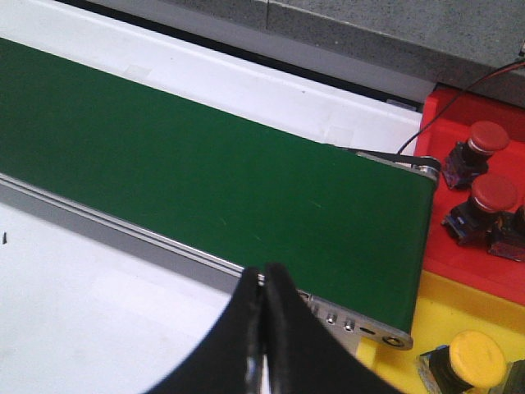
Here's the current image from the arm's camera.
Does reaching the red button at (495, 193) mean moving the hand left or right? Right.
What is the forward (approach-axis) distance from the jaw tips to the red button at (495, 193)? Around 23.7 cm.
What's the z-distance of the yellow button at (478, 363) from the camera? Around 27.7 cm.
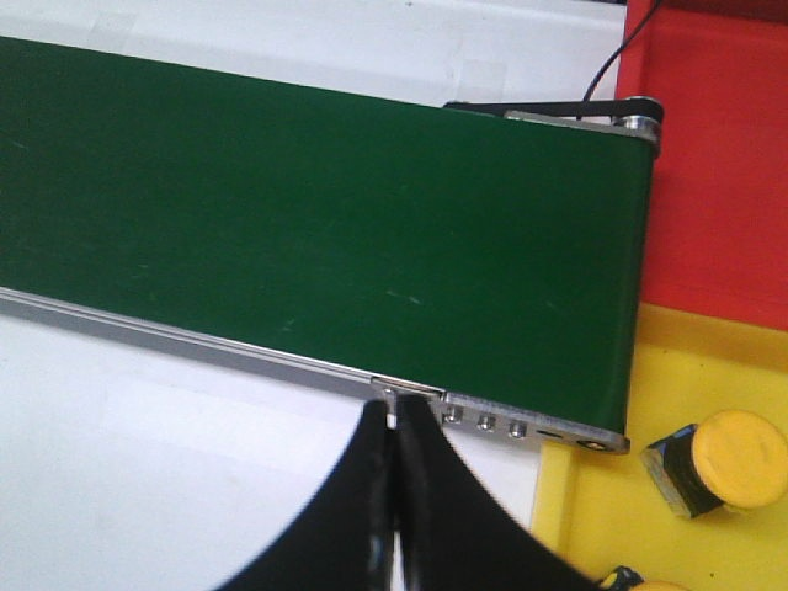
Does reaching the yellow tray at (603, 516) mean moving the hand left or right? Right.
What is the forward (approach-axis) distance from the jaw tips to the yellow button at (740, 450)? Around 10.8 cm.
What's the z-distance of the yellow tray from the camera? Around 30.7 cm.
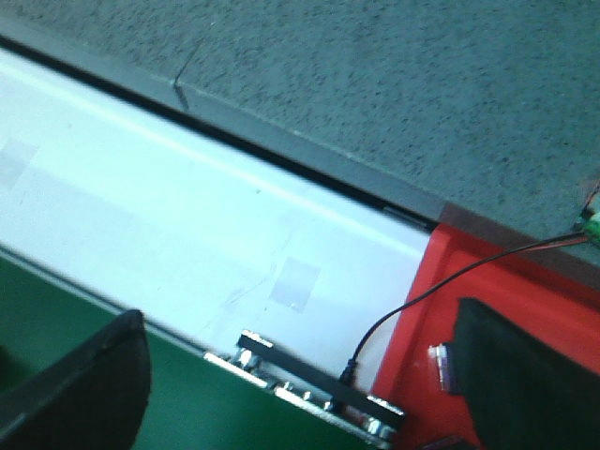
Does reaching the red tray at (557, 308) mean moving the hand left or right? Right.
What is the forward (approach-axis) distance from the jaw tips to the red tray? Around 22.4 cm.
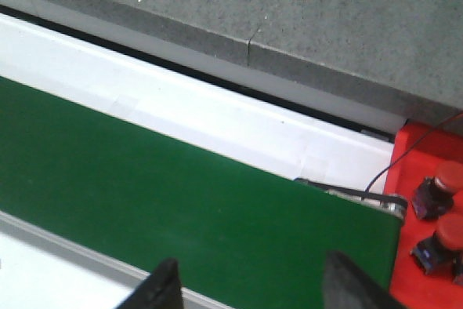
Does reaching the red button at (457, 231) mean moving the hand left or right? Right.
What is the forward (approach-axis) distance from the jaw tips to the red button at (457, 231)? Around 22.7 cm.
